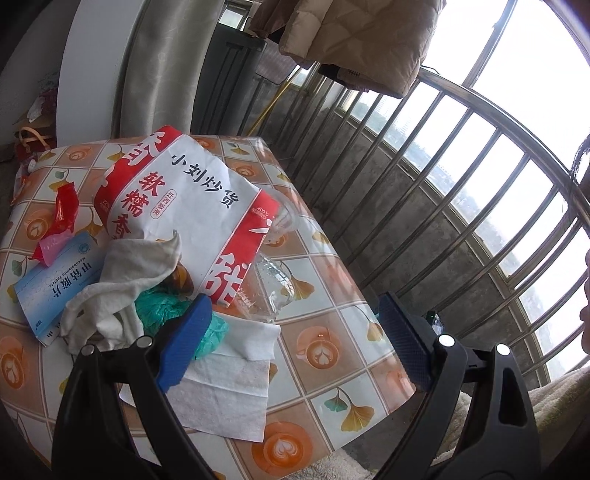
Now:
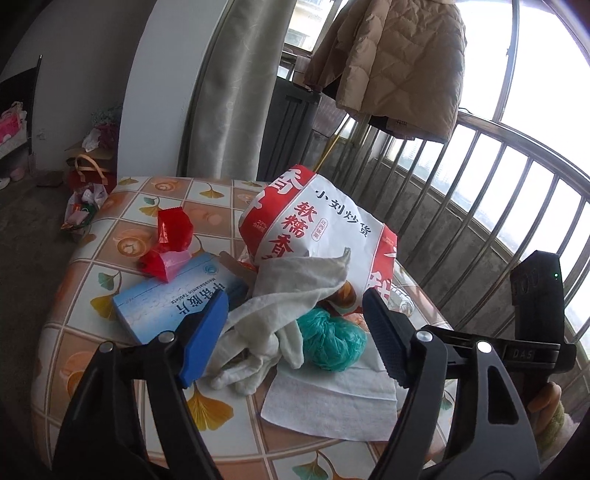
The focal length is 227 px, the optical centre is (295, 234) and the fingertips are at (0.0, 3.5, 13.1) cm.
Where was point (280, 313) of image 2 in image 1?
[103, 304]
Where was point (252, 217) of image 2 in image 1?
[99, 196]
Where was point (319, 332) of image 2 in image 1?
[158, 320]
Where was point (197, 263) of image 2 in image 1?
[75, 242]
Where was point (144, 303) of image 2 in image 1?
[32, 289]
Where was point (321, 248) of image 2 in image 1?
[161, 227]
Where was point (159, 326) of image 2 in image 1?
[41, 311]
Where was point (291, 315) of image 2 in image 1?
[112, 307]
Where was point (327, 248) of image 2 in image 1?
[169, 226]
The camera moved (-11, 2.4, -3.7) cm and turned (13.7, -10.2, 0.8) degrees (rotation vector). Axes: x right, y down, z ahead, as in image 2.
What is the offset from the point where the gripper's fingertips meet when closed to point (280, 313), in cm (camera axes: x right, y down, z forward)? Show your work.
In image 1: (103, 304)
Lens distortion: too large to triangulate
Estimated depth ≈ 16.1 cm
Right of the camera ≈ -1.1 cm
Down from the camera ≈ 5.8 cm
From the fingertips = (right, down, depth) − fingertips = (-1.1, 5.8, 16.1) − (0.0, 3.5, 13.1) = (-1.1, 2.3, 3.0) cm
Would the fingertips close on that exact spot? no
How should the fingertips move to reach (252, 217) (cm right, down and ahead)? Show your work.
In image 1: (99, 196)
Lens distortion: too large to triangulate
Estimated depth ≈ 21.8 cm
Right of the camera = (x − centre x) × depth / focal length = (252 − 295) × 21.8 / 227 = -4.1 cm
Down from the camera = (y − centre y) × depth / focal length = (217 − 234) × 21.8 / 227 = -1.6 cm
From the fingertips = (right, down, depth) − fingertips = (-4.1, -1.6, 21.8) − (0.0, 3.5, 13.1) = (-4.1, -5.1, 8.7) cm
Would the fingertips close on that exact spot? no
